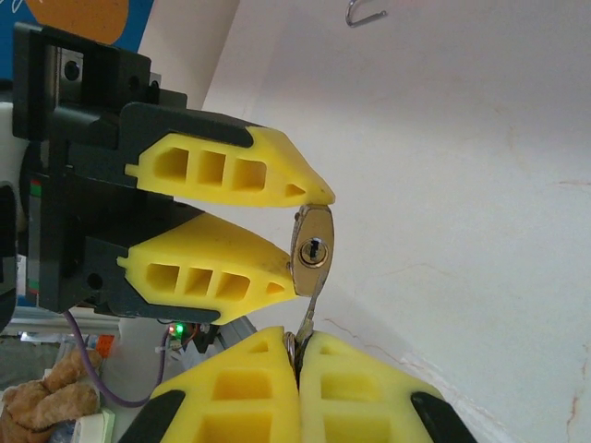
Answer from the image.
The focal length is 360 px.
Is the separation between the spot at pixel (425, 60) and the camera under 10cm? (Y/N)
N

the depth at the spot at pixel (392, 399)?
6.1cm

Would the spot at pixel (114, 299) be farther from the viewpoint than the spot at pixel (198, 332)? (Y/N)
N

